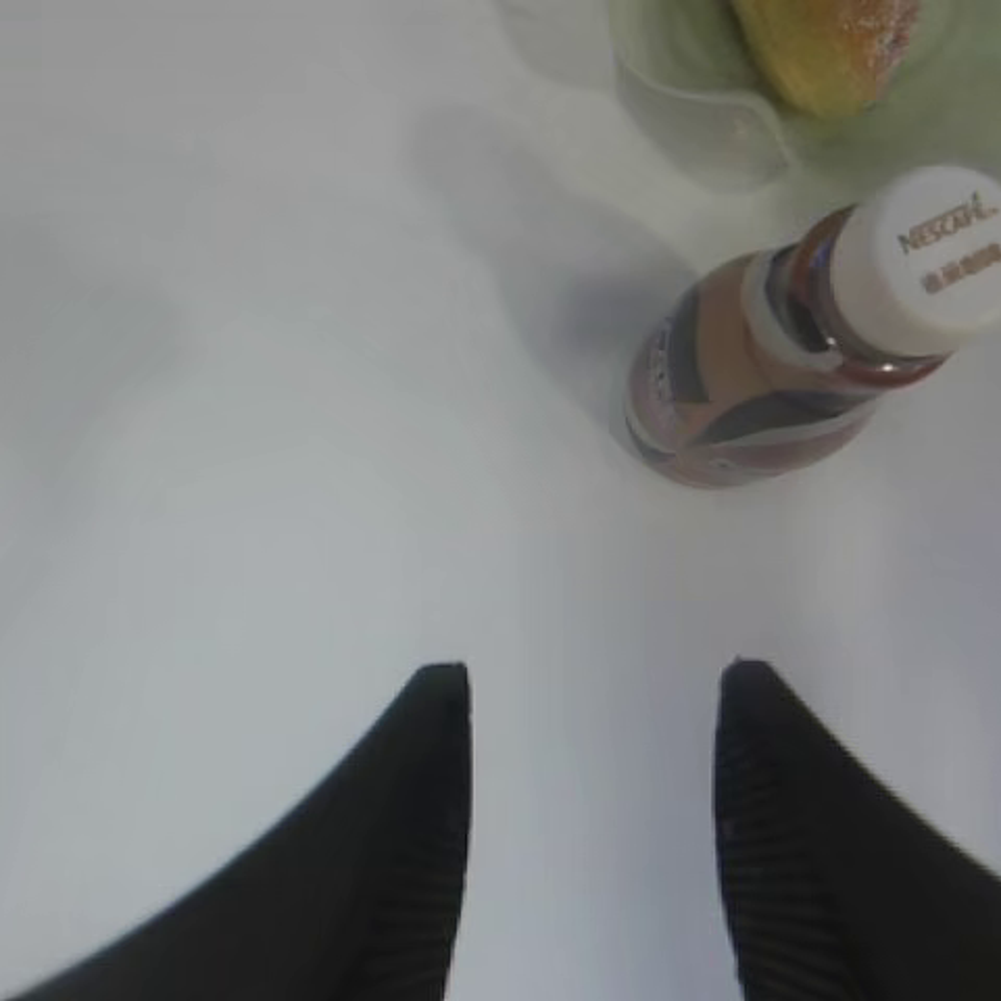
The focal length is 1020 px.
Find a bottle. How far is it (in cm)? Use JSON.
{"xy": [772, 363], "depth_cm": 22.8}
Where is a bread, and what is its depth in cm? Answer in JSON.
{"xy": [828, 53], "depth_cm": 31.2}
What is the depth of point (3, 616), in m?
0.304
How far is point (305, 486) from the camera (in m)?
0.323
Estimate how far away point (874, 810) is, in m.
0.085
